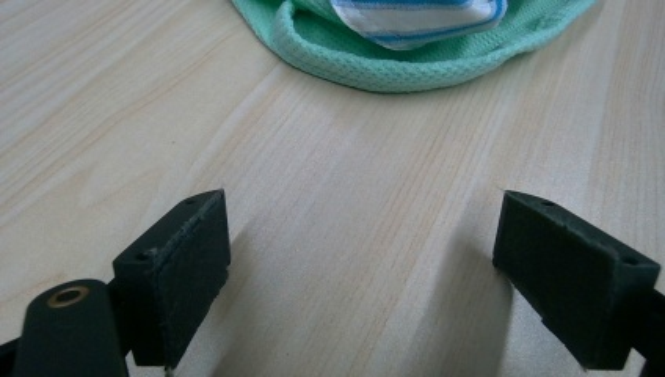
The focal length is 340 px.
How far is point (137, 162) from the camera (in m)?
0.119
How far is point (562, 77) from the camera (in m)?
0.140
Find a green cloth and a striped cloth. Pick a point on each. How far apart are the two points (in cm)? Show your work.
Green cloth: at (298, 27), depth: about 14.5 cm
Striped cloth: at (402, 24), depth: about 12.7 cm
Difference across the image: about 4.1 cm
Depth difference = 14.5 - 12.7 = 1.8 cm
Total distance = sqrt(difference across the image^2 + depth difference^2) = sqrt(4.1^2 + 1.8^2) = 4.5 cm
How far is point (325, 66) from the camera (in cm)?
13.2
